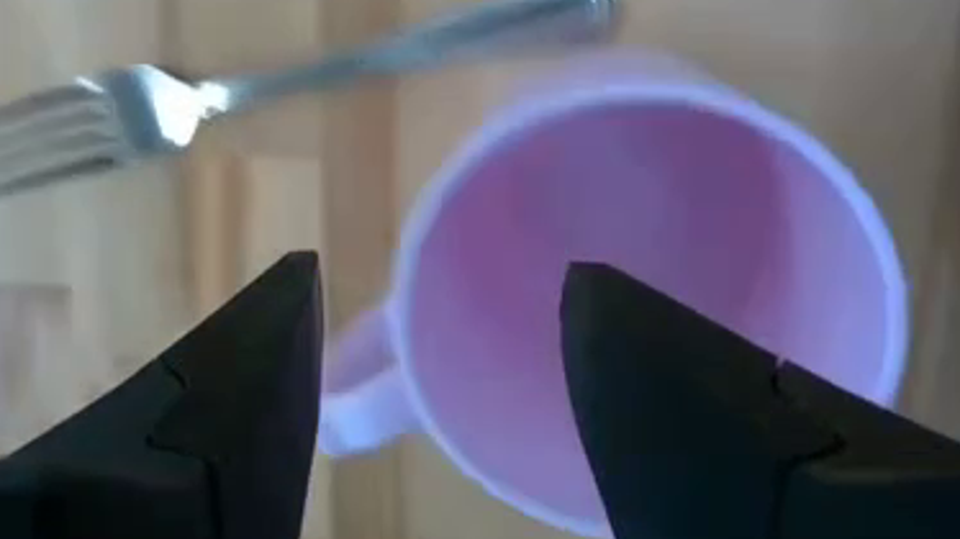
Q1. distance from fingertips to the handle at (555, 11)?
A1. About 5.5 inches

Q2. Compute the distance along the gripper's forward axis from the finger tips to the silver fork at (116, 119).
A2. About 6.2 inches

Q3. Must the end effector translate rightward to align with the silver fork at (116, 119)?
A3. No

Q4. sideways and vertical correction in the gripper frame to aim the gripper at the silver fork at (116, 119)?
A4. Left: 3.6 inches; down: 1.1 inches

